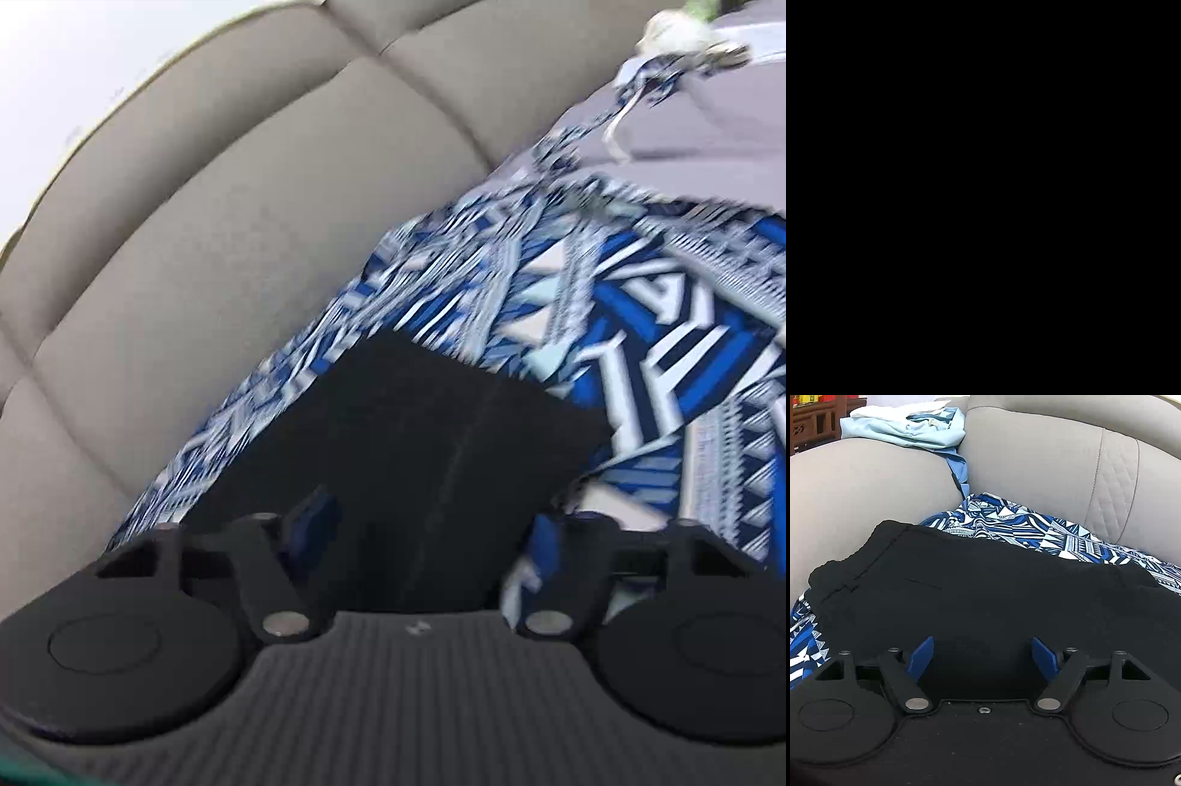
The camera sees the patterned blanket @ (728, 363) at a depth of 0.14 meters.
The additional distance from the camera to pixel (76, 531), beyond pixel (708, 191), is 0.23 meters.
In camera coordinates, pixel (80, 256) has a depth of 0.45 meters.
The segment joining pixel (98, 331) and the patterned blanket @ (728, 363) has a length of 0.58 meters.
